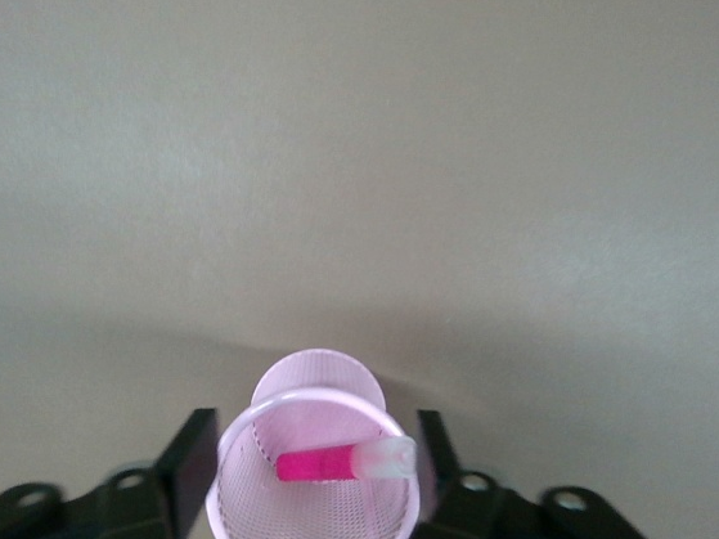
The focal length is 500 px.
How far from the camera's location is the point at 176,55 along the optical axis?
0.29m

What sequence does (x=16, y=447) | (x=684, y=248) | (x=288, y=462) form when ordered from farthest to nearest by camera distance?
1. (x=684, y=248)
2. (x=16, y=447)
3. (x=288, y=462)

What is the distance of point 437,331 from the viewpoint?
306 mm

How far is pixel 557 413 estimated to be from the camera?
0.31m

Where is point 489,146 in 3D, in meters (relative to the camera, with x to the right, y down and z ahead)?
(0.078, -0.075, 0.303)

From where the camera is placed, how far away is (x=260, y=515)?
0.796 feet

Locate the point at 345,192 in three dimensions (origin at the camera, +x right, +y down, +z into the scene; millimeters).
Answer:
(-9, -46, 298)

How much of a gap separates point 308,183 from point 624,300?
8.21 inches

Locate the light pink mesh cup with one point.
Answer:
(317, 535)

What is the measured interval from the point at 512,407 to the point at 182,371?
0.667 feet

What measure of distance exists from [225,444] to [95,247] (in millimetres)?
157

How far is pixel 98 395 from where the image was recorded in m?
0.29

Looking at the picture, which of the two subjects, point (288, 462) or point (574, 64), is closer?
point (288, 462)

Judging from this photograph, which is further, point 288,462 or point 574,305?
point 574,305

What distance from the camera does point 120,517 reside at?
0.10m

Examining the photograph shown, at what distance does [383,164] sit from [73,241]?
0.19 m

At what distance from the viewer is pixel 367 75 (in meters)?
0.30

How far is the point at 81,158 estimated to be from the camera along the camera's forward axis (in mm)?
287

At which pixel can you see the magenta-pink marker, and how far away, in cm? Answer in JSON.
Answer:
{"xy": [317, 465], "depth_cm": 24.0}
